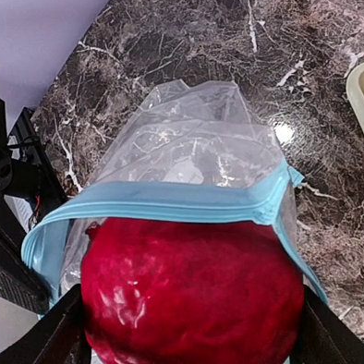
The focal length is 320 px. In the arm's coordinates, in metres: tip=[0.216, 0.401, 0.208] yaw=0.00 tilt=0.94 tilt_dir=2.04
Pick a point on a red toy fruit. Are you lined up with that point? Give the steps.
Red toy fruit: pixel (189, 286)
Going straight down, the gripper lands at: (190, 303)
Error right in the picture ~ 0.016 m
Error up in the picture ~ 0.009 m
Picture right, in the arm's axes = (cos(yaw), sin(yaw)) = (cos(0.00), sin(0.00)) = (1.000, 0.000)
Picture up, in the arm's axes = (-sin(yaw), cos(yaw)) = (0.000, 1.000)
Move = error right * picture right + error up * picture up = 0.016 * (1.000, 0.000) + 0.009 * (0.000, 1.000) = (0.016, 0.009) m
New position = tip + move = (0.216, 0.401) + (0.016, 0.009) = (0.232, 0.410) m
Length of the move = sqrt(0.016**2 + 0.009**2) = 0.018 m
Lined up (within 0.02 m)? 0.018 < 0.02, so yes
